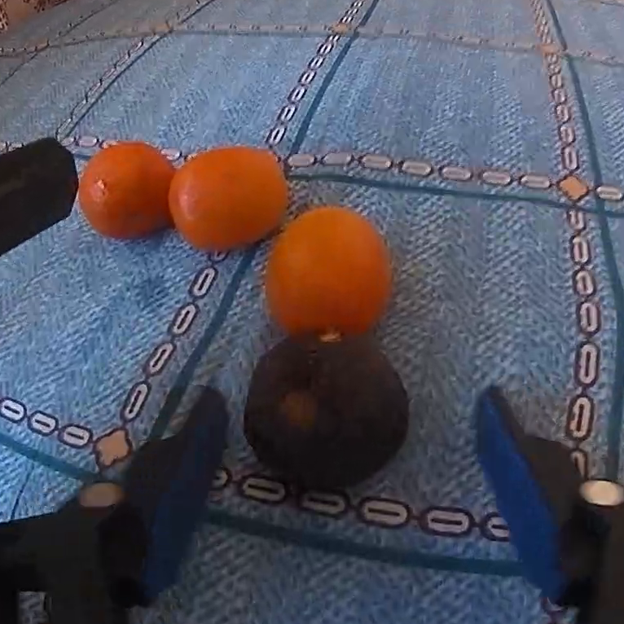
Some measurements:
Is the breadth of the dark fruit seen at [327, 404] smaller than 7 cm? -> yes
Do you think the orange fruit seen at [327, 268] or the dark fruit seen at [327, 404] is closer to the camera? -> the dark fruit
